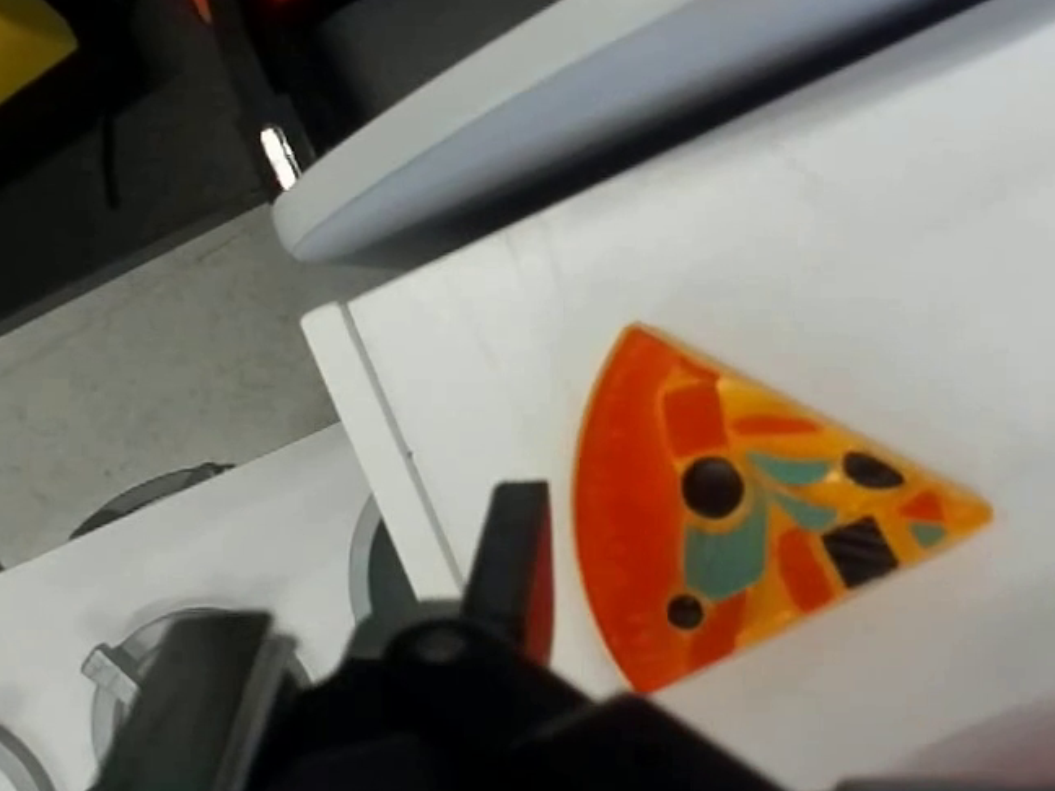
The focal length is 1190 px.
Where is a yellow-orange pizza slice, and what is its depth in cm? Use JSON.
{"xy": [751, 508], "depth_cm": 21.4}
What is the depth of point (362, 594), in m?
0.642
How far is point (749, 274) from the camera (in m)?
0.216
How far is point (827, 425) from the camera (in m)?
0.213
